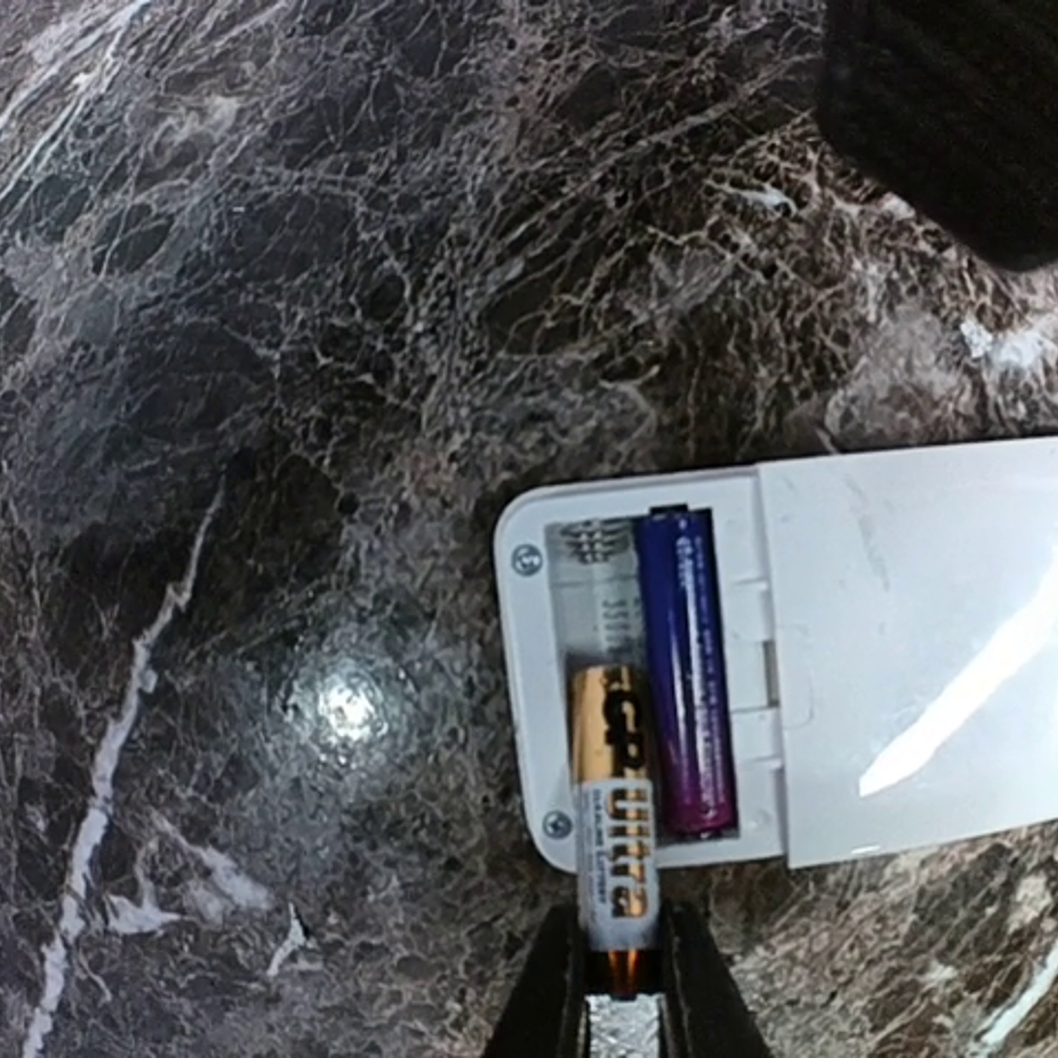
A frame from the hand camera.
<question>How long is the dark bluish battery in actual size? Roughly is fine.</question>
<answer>I make the dark bluish battery about 4 cm.</answer>
